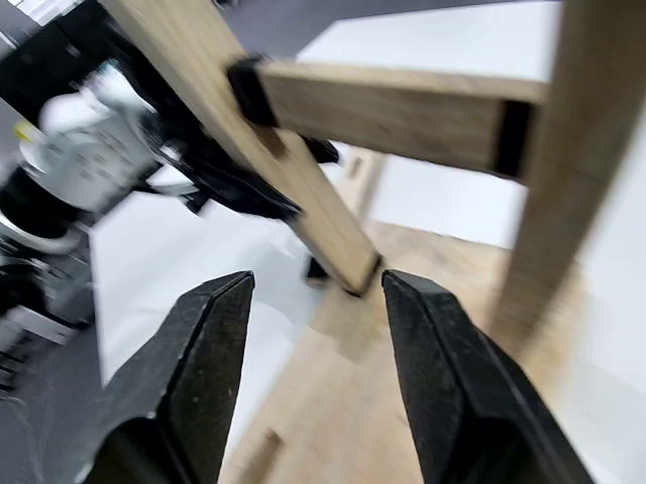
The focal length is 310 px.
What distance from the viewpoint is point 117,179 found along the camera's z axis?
22.5cm

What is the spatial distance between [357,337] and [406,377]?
0.12m

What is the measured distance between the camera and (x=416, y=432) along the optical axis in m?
0.07

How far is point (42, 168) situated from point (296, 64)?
0.644 ft

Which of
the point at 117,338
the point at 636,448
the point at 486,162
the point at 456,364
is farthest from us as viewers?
the point at 117,338

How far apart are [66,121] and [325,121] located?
18.2 centimetres

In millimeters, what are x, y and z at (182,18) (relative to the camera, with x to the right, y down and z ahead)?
(-59, -103, 130)

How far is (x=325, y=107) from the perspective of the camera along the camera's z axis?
0.12 m

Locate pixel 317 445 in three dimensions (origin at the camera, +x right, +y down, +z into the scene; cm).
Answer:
(-0.2, 10.6, 17.6)

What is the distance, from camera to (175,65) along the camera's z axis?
0.431 feet

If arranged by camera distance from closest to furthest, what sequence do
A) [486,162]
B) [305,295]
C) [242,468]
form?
[486,162]
[242,468]
[305,295]

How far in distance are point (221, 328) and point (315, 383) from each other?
138 millimetres

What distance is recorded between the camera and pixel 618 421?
5.43 inches

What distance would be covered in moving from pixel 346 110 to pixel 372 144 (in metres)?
0.02

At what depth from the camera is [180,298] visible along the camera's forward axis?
0.07 metres

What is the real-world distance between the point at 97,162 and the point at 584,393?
12.65 inches

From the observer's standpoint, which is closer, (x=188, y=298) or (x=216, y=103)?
(x=188, y=298)

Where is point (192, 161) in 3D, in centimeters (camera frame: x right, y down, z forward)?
(-7.6, -5.8, 18.1)

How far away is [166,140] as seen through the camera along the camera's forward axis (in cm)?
18.7

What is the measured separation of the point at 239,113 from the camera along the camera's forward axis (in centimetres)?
14.9

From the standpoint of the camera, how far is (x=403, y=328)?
3.21 inches

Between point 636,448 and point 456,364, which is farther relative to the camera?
point 636,448

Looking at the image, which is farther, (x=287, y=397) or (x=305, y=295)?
(x=305, y=295)
